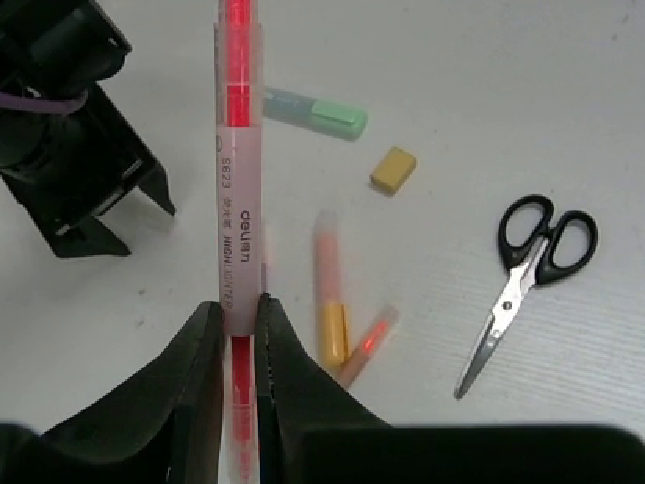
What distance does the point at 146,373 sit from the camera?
3.77 inches

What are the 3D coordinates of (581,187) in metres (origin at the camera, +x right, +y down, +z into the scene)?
(0.188, -0.040, 0.469)

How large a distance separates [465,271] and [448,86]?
0.168 meters

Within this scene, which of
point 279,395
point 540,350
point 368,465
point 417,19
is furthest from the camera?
point 417,19

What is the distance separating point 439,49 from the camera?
1.798ft

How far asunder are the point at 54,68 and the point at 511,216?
326mm

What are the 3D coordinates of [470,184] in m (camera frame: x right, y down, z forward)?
(0.112, -0.044, 0.485)

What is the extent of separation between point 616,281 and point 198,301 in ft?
0.981

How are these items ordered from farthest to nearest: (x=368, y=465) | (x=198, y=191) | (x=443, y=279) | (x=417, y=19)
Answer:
(x=417, y=19)
(x=198, y=191)
(x=443, y=279)
(x=368, y=465)

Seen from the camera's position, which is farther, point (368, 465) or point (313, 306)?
point (313, 306)

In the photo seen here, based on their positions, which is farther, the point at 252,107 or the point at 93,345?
the point at 93,345

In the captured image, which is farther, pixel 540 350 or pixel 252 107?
pixel 540 350

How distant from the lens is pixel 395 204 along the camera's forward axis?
19.23 inches

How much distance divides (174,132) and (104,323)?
0.186m

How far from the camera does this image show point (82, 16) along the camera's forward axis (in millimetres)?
319

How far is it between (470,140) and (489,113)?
0.096ft

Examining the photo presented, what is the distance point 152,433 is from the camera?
0.229 feet

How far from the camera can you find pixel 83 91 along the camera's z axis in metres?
0.356

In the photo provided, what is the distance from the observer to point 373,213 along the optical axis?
488 mm

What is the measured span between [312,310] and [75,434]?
393 mm

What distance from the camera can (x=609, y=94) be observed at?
499 mm

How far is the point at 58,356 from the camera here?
0.480 meters

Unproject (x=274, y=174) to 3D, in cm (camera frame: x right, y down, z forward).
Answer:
(-4.1, -5.7, 52.0)
